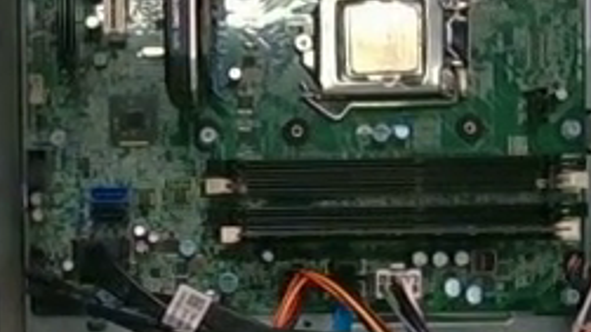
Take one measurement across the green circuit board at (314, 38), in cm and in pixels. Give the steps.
True span ≈ 24.5 cm
Endpoints: (30, 40), (583, 37)
Span in pixels = √((583 - 30)² + (40 - 37)²) = 553 px
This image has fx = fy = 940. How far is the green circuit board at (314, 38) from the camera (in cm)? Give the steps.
Depth = focal length × true span / span in pixels = 940 × 24.5 / 553 = 41.6 cm
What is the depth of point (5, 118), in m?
0.381
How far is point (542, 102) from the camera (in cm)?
40.7
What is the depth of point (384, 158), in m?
0.408
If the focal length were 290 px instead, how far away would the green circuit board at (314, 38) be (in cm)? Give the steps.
Depth = focal length × true span / span in pixels = 290 × 24.5 / 553 = 12.8 cm
